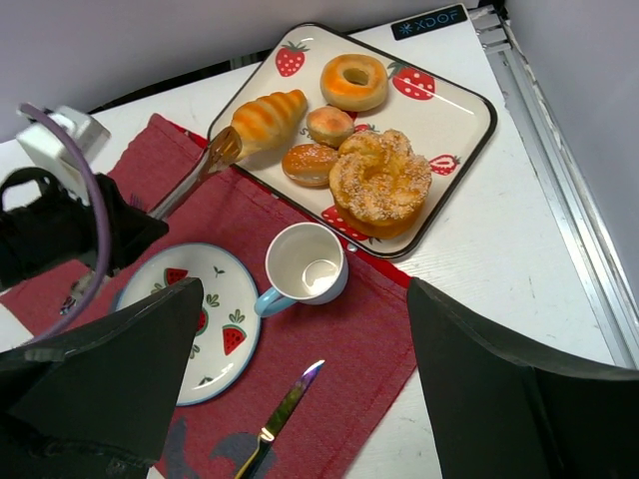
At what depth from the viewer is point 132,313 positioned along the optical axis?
10.4cm

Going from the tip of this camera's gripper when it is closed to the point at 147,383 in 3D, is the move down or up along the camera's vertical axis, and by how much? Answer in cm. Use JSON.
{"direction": "down", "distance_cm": 2.1}

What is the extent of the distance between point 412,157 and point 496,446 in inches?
15.89

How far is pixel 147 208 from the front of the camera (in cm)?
57.7

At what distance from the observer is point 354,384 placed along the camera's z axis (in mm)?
454

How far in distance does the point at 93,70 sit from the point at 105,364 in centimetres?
68.4

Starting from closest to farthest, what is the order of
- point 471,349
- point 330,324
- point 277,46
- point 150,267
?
point 471,349 < point 330,324 < point 150,267 < point 277,46

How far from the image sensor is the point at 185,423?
0.480 metres

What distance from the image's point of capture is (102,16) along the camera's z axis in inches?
20.93

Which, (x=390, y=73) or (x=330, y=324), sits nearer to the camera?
(x=330, y=324)

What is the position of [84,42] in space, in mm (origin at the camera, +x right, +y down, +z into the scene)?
(-343, -295, 562)

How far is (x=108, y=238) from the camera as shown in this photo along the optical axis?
350 mm

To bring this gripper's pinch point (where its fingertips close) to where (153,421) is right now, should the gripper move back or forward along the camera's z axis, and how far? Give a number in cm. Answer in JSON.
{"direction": "back", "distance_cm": 4.1}

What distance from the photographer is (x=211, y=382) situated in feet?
1.582

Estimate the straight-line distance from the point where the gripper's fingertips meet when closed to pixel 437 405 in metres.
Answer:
0.062

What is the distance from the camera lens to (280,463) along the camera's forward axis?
44.6 cm

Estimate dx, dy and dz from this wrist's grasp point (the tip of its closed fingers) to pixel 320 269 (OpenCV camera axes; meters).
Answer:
(0.008, 0.014, 0.346)

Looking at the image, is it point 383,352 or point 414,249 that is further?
point 414,249

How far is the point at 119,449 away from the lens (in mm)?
90

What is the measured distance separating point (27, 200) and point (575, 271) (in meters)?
0.811

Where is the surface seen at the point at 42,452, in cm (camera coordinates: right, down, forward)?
(-4.8, 3.6, 6.7)

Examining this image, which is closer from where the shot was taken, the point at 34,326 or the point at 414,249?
the point at 414,249

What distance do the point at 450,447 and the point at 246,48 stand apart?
0.664 metres

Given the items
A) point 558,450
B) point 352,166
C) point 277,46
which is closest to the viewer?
point 558,450

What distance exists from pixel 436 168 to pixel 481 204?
0.074m

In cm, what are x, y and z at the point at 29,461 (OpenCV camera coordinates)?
(-4.9, 3.6, 6.5)

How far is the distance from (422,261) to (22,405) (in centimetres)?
45.9
